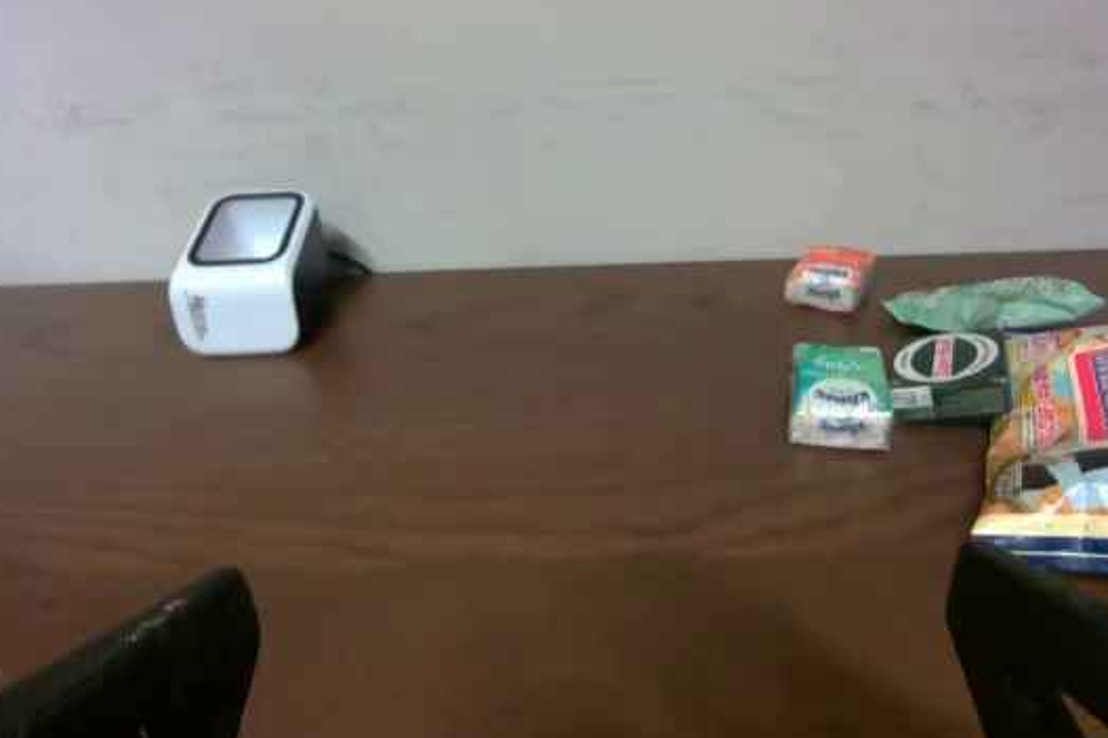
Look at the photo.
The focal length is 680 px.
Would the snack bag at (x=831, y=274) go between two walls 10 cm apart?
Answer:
yep
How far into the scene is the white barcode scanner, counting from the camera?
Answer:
46.9 cm
